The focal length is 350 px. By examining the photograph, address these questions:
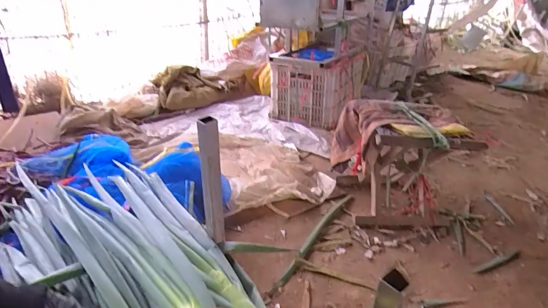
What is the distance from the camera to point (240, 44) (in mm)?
2050

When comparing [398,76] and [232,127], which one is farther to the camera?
[398,76]

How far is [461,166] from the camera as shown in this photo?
1.463 metres

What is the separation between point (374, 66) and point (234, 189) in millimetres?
1418

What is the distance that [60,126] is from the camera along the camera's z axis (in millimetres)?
1299

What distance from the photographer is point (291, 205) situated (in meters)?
1.162

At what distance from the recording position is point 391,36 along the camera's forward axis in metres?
2.110

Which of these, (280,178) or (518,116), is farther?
(518,116)

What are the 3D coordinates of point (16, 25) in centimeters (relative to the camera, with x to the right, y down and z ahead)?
(-95.3, -47.7, 128.8)

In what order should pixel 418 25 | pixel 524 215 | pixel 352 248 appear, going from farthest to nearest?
pixel 418 25
pixel 524 215
pixel 352 248

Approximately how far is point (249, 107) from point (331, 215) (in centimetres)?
98.5

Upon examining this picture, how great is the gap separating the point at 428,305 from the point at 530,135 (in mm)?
1409

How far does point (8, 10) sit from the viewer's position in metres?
1.265

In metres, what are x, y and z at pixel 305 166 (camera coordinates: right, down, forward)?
(0.122, 0.048, 1.349)

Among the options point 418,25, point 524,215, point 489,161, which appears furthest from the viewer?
point 418,25

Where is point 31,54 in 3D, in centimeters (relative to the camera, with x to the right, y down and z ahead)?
(-97.1, -40.0, 139.9)

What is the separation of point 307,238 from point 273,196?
19.1 cm

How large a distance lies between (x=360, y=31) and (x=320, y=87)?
1.559 feet

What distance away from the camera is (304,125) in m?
1.772

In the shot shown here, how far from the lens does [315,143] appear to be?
158.3 centimetres

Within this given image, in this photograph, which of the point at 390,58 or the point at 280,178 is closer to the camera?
the point at 280,178

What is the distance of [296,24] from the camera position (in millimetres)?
1515

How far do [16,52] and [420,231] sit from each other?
1617 millimetres
